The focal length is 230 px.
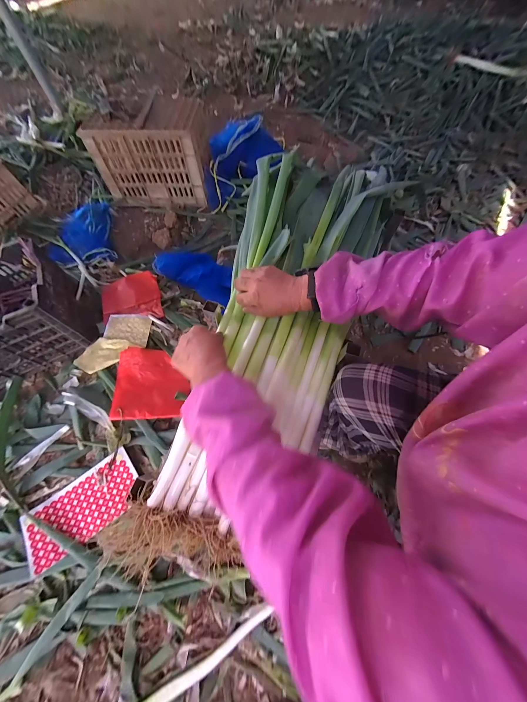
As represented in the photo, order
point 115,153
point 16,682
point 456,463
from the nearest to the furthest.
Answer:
1. point 456,463
2. point 16,682
3. point 115,153

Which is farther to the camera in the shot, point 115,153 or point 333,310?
point 115,153

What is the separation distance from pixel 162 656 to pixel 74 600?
254 millimetres

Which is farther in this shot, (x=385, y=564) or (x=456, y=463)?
(x=456, y=463)

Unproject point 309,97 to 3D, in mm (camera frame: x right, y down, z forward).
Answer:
(346, -1897, 1745)

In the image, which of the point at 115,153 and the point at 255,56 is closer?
the point at 115,153

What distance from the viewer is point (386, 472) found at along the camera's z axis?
2.279ft

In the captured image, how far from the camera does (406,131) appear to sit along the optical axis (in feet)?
5.227

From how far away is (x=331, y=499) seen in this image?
8.23 inches

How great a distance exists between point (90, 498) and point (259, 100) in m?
2.680

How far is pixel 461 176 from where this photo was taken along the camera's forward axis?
1.326 meters

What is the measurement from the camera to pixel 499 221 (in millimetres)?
1189

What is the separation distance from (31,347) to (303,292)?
900mm

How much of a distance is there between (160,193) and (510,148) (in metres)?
2.127

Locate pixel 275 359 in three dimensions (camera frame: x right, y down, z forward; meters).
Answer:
(0.021, 0.016, 0.421)

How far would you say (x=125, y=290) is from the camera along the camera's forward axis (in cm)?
94.4

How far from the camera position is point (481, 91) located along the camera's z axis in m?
1.485

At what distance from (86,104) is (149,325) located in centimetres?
175.6

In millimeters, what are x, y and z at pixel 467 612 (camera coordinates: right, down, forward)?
(114, 146, 131)

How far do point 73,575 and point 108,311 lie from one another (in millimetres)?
809

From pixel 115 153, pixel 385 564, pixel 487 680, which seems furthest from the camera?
pixel 115 153

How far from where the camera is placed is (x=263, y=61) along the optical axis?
182.5 centimetres

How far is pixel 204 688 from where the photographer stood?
0.534 metres
